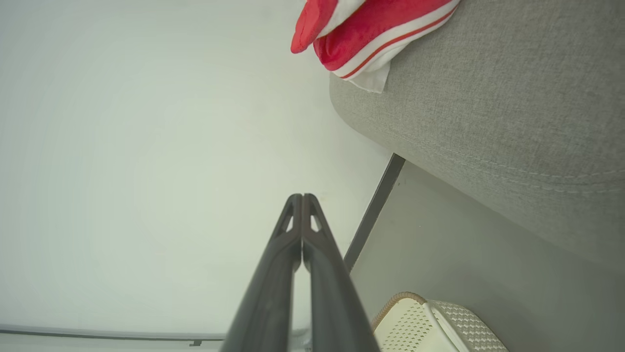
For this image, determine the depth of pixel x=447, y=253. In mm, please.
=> 541 millimetres
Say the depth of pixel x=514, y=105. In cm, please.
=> 14.4 centimetres
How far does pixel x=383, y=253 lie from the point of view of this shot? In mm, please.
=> 745 millimetres
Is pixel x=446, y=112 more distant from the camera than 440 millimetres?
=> no
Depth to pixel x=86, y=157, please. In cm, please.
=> 52.5 centimetres
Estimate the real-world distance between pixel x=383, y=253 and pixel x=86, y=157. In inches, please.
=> 32.2 inches
